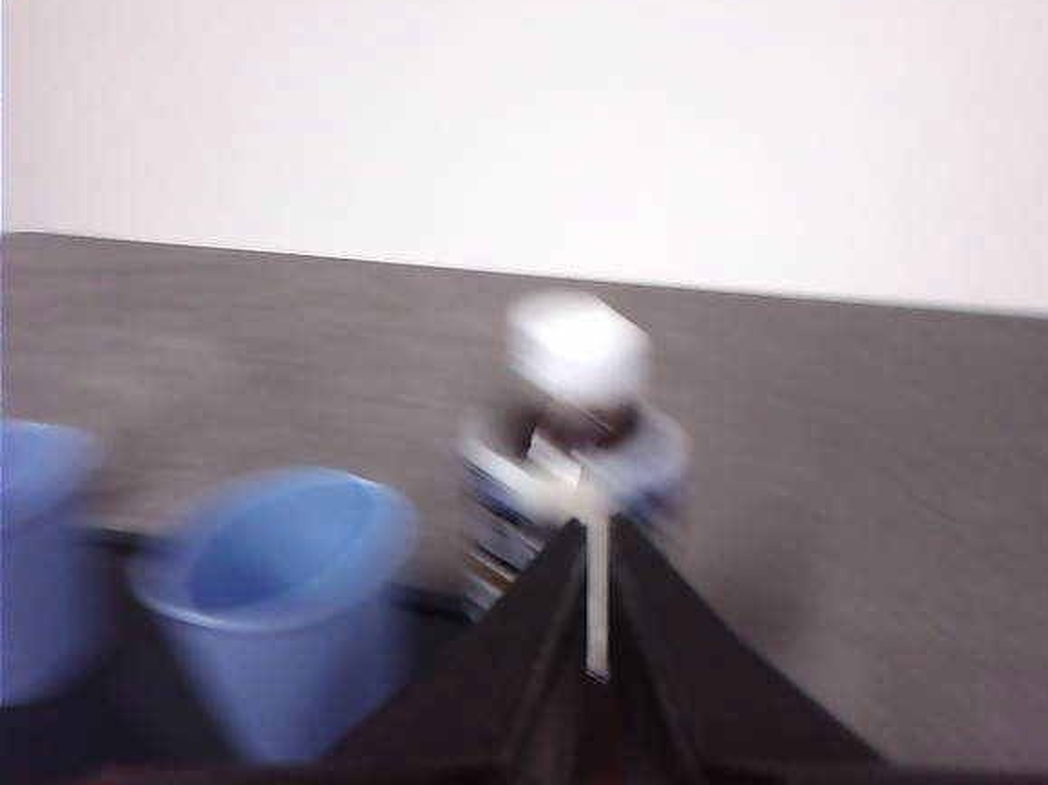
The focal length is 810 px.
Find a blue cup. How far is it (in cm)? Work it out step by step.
Location: (49, 595)
Opposite edges: (52, 425), (52, 693)
Apparent span = 693 − 425 = 268 px
Actual span ≈ 11.9 cm
Depth = focal length × actual span / apparent span = 810 × 11.9 / 268 = 36.0 cm
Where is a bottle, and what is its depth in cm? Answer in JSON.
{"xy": [572, 431], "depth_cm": 23.4}
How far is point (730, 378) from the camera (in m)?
0.601
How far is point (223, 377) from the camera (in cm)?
61.9
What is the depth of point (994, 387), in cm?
58.0
